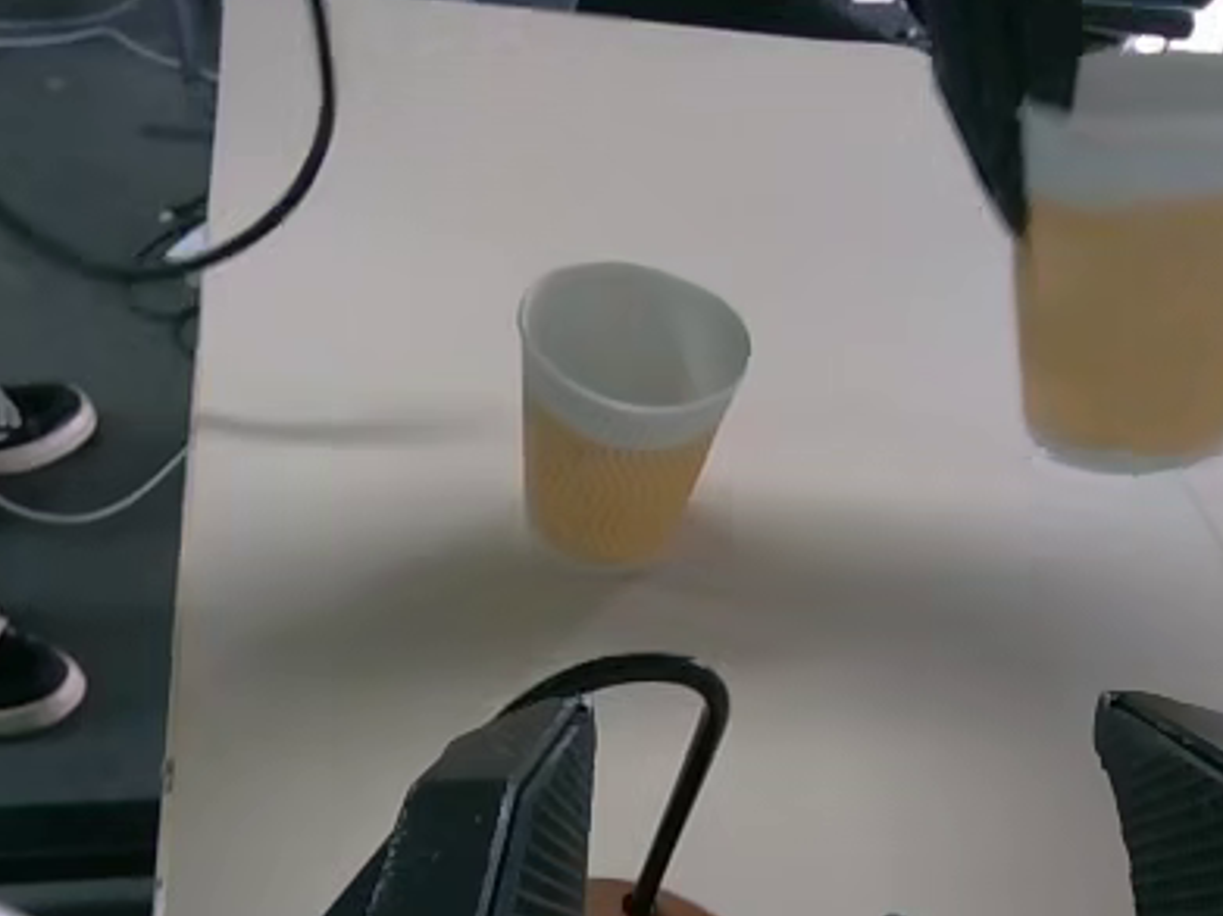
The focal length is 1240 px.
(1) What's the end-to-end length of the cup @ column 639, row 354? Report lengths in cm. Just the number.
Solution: 9.9
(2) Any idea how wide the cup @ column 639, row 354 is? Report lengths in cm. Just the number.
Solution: 6.2
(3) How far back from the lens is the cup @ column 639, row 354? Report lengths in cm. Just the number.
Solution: 40.8
